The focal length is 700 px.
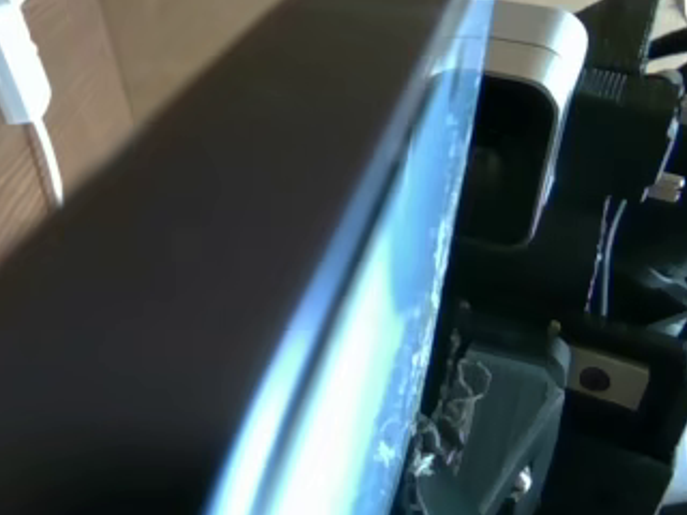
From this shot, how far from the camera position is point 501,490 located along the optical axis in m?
0.13

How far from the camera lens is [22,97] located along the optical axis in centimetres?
54.6

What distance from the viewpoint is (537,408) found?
138mm

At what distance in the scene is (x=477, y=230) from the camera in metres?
0.14

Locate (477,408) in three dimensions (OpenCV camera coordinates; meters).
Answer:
(0.025, 0.029, 0.137)

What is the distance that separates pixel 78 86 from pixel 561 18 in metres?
0.70

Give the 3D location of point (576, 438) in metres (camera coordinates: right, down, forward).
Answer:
(0.054, 0.043, 0.171)

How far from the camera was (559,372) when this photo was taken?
14.4 centimetres

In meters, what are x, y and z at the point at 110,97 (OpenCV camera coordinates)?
(-0.289, -0.199, 0.838)

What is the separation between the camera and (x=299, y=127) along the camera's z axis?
0.06 meters

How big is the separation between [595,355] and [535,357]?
0.073ft

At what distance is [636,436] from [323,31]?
5.33 inches

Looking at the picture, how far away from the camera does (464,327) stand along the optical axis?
15.3cm

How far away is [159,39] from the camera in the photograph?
872 mm

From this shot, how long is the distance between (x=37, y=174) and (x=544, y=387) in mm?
567

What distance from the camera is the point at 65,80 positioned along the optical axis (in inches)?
27.25
